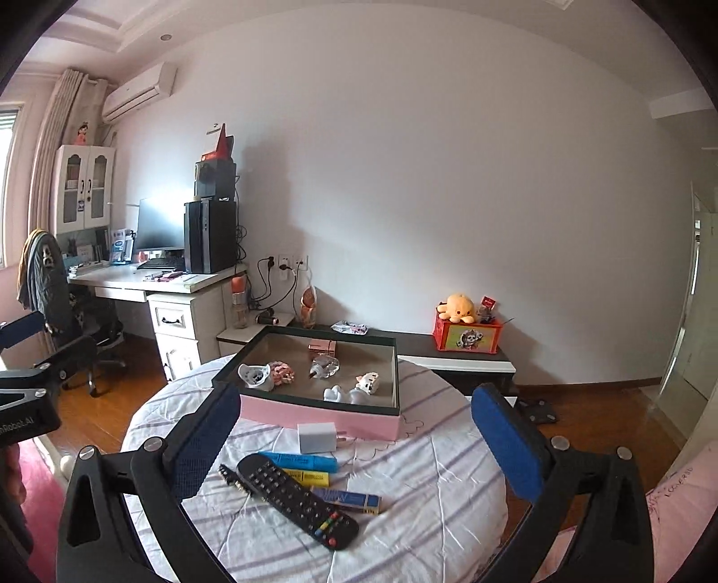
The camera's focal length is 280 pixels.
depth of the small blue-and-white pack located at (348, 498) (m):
0.24
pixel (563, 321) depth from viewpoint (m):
1.39
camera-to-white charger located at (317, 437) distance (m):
0.32
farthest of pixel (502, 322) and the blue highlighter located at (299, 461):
pixel (502, 322)
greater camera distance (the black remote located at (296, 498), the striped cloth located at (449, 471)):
striped cloth
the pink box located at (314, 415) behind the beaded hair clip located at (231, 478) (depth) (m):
0.10
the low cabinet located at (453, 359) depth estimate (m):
1.23
